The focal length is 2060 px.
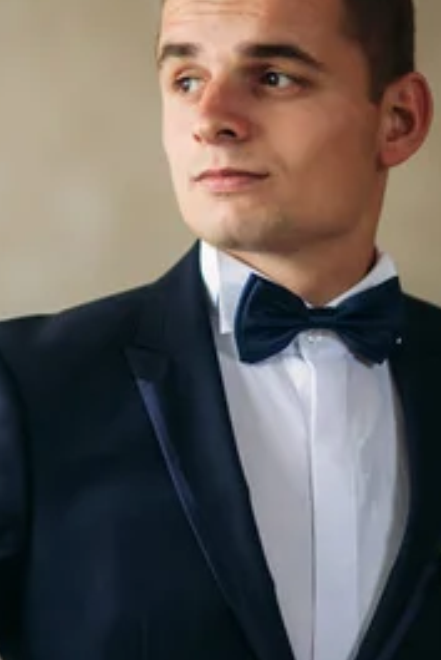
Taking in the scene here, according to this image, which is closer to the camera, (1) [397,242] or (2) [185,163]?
(2) [185,163]

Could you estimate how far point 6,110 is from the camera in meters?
3.54

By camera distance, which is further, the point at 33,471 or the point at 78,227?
the point at 78,227

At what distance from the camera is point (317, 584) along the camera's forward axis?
1479mm

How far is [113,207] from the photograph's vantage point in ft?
11.7

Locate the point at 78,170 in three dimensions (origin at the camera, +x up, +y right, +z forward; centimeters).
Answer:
(27, -25, 356)

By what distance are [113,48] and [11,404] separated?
7.22 feet

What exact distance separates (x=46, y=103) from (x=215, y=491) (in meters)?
2.19

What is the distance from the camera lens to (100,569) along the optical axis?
1.41 metres

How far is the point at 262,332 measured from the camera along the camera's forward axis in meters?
1.53

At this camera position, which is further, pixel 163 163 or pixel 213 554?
pixel 163 163

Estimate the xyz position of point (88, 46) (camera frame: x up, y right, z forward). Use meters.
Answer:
(0.49, -0.23, 3.57)

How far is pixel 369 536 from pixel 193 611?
18 cm

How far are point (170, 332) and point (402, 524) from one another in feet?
0.74

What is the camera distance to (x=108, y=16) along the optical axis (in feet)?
11.7

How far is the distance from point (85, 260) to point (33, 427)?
2139 mm

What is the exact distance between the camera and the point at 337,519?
151cm

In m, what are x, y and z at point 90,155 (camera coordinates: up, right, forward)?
(0.30, -0.22, 3.56)

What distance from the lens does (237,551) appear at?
4.64 ft

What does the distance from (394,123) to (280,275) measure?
146 millimetres

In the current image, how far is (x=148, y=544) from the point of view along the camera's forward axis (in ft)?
4.66
